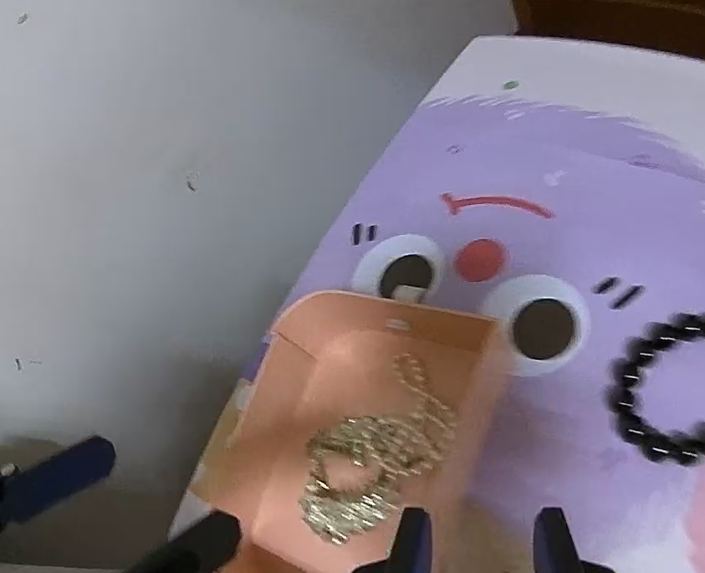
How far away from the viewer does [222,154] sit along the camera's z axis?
82.2cm

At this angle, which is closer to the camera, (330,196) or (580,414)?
(580,414)

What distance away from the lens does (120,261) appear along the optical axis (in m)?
0.72

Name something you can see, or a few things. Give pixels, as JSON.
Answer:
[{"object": "tray", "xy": [245, 549]}, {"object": "black bracelet", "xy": [688, 395]}]

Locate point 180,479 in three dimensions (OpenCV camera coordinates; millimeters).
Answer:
(-339, 338, 878)

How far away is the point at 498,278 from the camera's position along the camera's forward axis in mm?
306

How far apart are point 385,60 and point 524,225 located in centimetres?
86.2

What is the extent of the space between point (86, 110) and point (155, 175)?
0.523 feet

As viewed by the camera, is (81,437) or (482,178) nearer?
(482,178)

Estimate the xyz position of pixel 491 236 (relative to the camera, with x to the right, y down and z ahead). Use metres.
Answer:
(0.089, -0.034, 0.326)

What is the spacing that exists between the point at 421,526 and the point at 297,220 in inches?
36.02

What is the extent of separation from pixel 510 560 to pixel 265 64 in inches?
33.10

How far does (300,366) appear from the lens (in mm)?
319

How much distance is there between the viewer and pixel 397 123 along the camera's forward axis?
3.732ft

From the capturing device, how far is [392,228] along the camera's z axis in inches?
14.51

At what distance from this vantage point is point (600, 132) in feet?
1.10

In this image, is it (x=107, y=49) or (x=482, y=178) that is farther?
(x=107, y=49)

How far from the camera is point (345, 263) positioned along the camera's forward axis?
37.1cm
